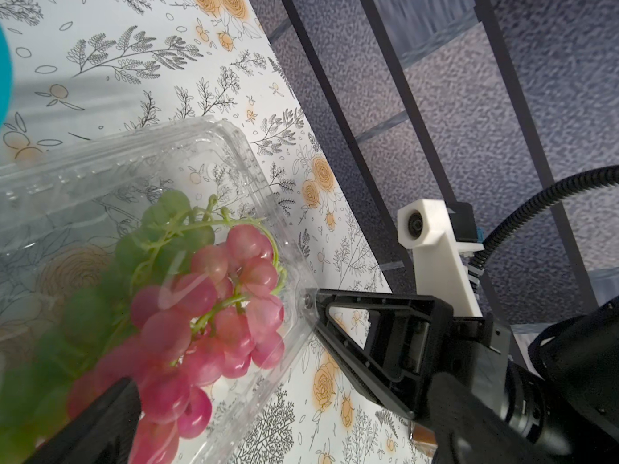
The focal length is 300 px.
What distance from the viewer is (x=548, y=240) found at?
370mm

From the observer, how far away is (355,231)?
37.8 cm

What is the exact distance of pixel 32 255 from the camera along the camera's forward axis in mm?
130

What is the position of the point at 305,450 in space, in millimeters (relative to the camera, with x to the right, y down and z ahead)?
(-5, 156, 237)

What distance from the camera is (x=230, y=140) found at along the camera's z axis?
0.25 m

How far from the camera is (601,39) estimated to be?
10.96 inches

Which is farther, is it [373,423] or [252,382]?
[373,423]

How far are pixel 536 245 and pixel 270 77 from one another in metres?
0.35

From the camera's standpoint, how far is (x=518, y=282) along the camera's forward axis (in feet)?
1.34

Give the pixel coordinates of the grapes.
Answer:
(214, 323)

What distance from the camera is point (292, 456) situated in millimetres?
226

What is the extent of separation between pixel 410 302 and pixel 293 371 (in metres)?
0.11

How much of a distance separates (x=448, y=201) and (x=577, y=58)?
168 mm

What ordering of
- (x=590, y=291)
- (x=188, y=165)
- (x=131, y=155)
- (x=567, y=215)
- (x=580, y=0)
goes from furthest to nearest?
(x=590, y=291) → (x=567, y=215) → (x=580, y=0) → (x=188, y=165) → (x=131, y=155)

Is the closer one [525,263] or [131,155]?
[131,155]

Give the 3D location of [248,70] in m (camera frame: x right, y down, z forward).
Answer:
(-0.061, -0.150, 0.286)

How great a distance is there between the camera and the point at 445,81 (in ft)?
1.11

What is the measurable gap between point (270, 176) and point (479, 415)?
23.4cm

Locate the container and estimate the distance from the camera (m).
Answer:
(246, 171), 0.256 m
